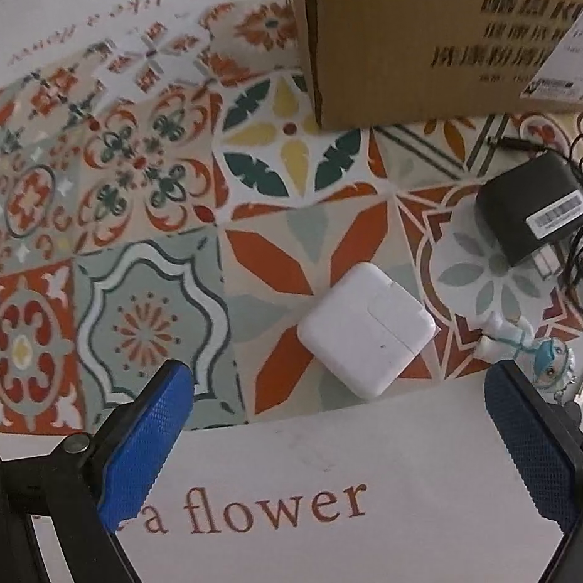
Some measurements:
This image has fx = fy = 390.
Am I right that the white square charger block is wider than 4 inches? Write 1 for yes and 0 for no.
=> 0
So how far is the small figurine at (505, 339) from the white square charger block at (366, 328)? Roughly is fine.
=> Around 3 inches.
